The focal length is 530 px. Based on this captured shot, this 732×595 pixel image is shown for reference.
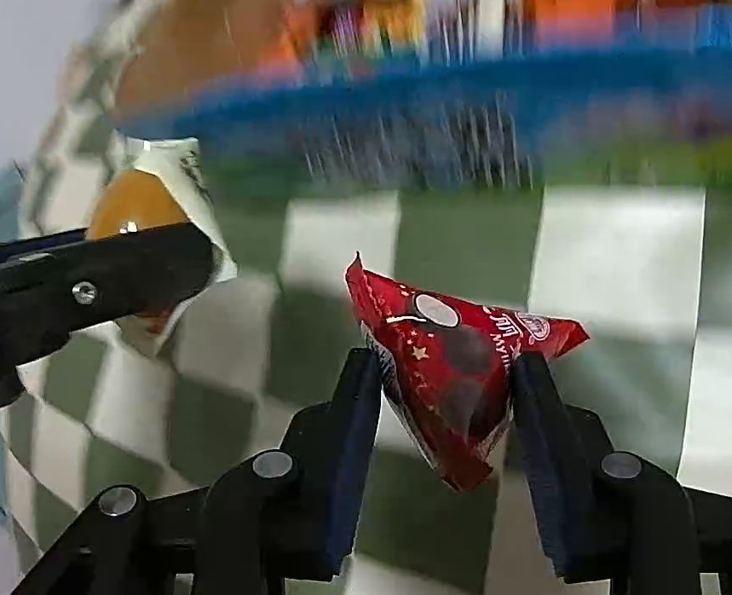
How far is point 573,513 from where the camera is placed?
68 millimetres

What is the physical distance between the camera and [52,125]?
529 mm

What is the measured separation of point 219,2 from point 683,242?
331 mm

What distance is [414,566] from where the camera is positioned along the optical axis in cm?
24.6

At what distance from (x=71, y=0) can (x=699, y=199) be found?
1354mm

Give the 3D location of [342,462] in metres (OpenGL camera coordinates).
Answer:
(-0.004, -0.028, -0.085)

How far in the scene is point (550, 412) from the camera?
3.69 inches

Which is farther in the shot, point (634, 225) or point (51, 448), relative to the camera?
point (51, 448)

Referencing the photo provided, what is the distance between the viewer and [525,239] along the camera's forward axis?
9.36 inches

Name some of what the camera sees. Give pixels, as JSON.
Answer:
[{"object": "orange snack", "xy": [133, 200]}, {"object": "box", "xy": [448, 111]}, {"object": "red triangular packet", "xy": [465, 358]}]

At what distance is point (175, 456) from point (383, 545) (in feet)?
0.51

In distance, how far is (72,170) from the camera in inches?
17.88

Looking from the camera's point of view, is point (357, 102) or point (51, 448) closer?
point (357, 102)

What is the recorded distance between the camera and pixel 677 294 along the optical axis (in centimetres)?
19.9

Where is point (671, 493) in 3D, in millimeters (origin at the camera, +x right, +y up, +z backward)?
(43, -30, -63)

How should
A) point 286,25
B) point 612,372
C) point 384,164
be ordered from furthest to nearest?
point 286,25
point 384,164
point 612,372

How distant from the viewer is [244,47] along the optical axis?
0.34 meters
